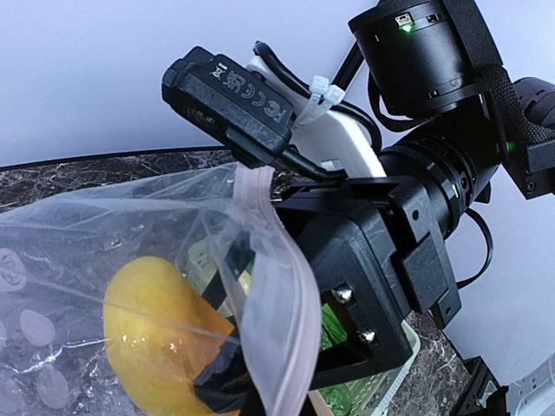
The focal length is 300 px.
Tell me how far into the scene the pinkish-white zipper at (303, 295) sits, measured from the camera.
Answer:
It's roughly 79mm from the lens.
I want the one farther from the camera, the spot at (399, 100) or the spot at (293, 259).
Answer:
The spot at (399, 100) is farther.
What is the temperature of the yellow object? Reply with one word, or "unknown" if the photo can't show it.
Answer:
Unknown
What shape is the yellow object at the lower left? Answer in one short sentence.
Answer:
It is rounded and somewhat oval.
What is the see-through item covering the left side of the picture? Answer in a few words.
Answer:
A clear plastic bag
